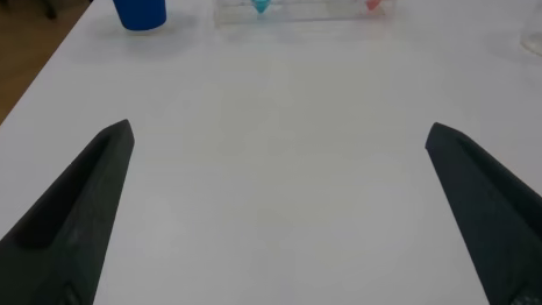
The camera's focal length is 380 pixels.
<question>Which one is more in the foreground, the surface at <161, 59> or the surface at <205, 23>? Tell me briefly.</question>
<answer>I'd say the surface at <161, 59>.</answer>
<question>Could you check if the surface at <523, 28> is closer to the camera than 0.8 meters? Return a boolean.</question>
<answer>True</answer>
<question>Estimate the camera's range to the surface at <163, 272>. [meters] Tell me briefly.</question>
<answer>It's 0.241 meters away.</answer>
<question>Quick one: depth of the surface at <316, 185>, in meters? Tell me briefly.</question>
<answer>I'd say 0.297 meters.</answer>
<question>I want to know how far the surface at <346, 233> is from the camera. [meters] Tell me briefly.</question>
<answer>That's 0.266 meters.</answer>
